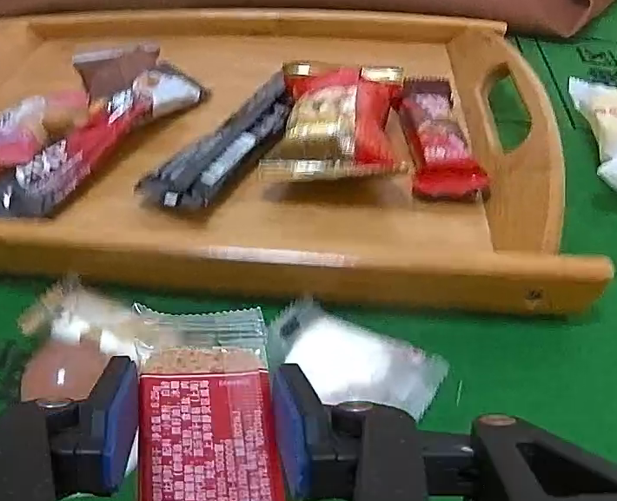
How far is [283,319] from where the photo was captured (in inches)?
9.28

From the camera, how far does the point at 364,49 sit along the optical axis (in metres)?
0.415

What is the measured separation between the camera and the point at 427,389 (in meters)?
0.213

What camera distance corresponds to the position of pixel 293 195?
0.968 ft

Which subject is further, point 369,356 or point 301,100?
point 301,100

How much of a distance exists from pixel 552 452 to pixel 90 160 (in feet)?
0.857

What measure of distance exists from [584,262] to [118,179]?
0.703ft

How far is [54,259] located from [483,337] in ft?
0.569

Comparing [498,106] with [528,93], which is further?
[498,106]

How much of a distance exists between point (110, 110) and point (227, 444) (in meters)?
0.236

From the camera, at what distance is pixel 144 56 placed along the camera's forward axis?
369 mm

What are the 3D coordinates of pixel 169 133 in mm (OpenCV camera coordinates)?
(-73, -63, 336)

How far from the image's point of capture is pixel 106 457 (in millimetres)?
91

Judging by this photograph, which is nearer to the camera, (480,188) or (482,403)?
(482,403)

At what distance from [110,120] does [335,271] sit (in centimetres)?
15.2

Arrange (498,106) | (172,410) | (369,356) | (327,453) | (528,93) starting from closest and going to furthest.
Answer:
(327,453), (172,410), (369,356), (528,93), (498,106)

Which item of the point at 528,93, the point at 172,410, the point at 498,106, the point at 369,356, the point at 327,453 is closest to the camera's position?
the point at 327,453

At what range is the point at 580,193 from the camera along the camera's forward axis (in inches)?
12.38

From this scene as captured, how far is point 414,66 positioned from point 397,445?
13.66 inches

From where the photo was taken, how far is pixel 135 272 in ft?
0.816

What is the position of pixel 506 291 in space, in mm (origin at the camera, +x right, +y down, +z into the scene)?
(75, 16, 238)

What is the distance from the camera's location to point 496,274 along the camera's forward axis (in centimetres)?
23.2

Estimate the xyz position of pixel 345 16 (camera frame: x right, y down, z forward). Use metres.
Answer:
(0.028, -0.159, 0.422)
